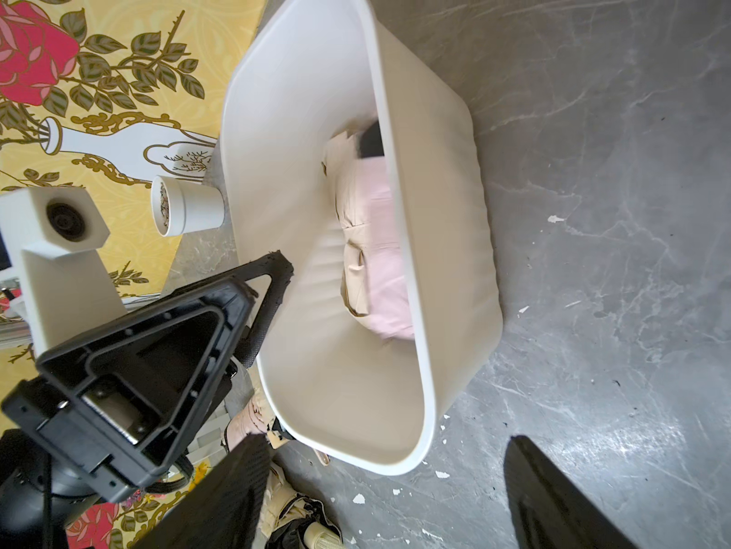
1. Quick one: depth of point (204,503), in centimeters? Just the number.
7
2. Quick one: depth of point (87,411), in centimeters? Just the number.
14
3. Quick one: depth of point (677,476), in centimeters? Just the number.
19
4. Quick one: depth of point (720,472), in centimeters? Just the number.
17
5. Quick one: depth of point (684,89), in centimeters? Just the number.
17
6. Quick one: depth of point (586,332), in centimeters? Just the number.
21
